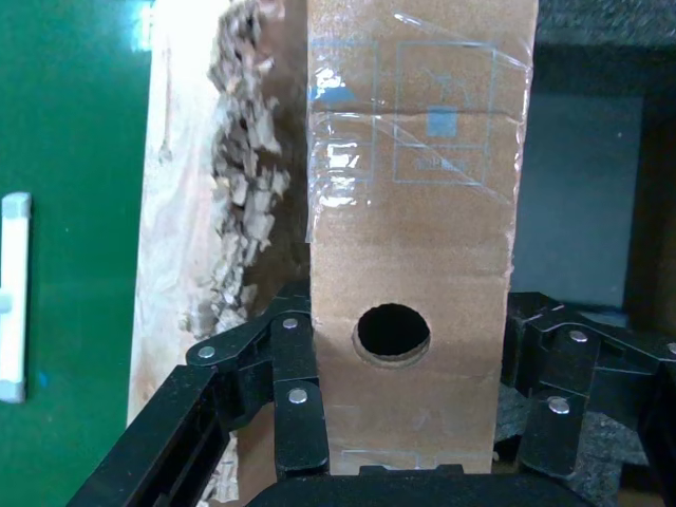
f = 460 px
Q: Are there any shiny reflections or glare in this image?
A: Yes, on the clear tape
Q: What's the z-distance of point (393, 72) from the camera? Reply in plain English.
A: Maybe 10.9 centimetres.
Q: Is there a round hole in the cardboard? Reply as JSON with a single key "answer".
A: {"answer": "yes"}
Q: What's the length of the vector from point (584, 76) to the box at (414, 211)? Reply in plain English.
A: Estimated: 30.3 centimetres.
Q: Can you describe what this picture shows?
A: Black gripper fingers are on either side of a brown cardboard piece with a round hole and clear tape, with torn cardboard and a green surface to the left.
